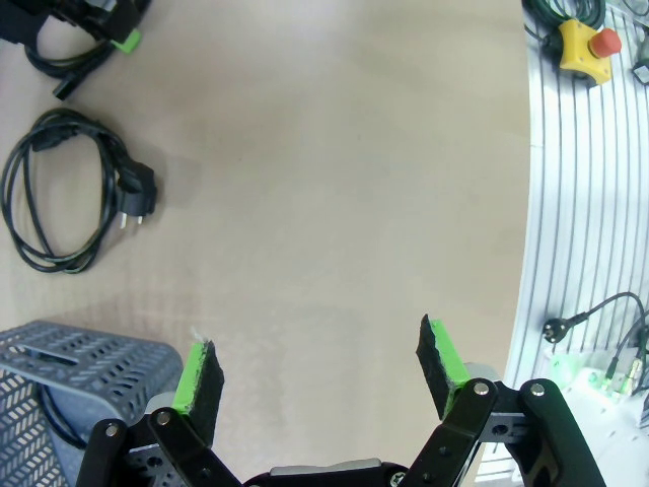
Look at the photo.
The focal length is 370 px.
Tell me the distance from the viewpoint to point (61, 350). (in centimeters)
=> Approximately 24.5 cm.
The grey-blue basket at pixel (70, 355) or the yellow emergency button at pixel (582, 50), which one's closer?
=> The grey-blue basket, it seems.
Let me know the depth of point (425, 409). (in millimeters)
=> I'd estimate 318 mm.
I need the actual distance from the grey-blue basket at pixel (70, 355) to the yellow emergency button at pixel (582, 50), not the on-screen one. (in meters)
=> It's about 0.672 m.
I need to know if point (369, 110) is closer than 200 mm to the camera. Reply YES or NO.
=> NO.
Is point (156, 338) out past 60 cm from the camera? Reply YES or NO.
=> NO.
